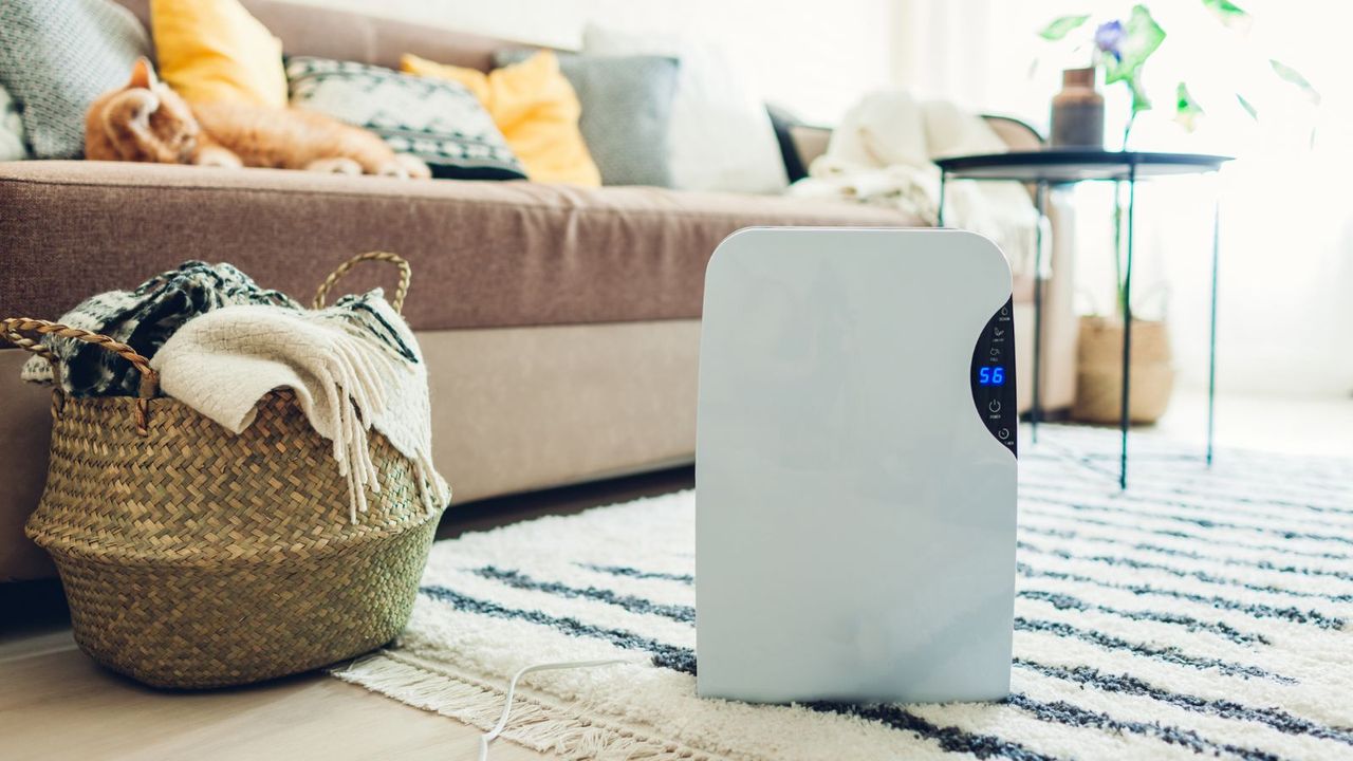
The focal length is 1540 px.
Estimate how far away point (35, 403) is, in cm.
157.5
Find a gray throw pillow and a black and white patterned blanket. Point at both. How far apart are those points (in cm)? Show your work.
Gray throw pillow: pixel (409, 115), depth ≈ 226.9 cm
Black and white patterned blanket: pixel (143, 323), depth ≈ 149.1 cm
Difference in the image plane ≈ 35.8 cm
Depth difference = 226.9 - 149.1 = 77.8 cm
Distance = sqrt(difference in the image plane^2 + depth difference^2) = sqrt(35.8^2 + 77.8^2) = 85.6 cm
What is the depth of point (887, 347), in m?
1.387
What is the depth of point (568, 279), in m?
1.968
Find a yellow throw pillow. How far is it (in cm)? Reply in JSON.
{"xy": [527, 114], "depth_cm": 251.8}
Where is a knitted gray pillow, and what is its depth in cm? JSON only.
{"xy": [619, 111], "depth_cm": 258.6}
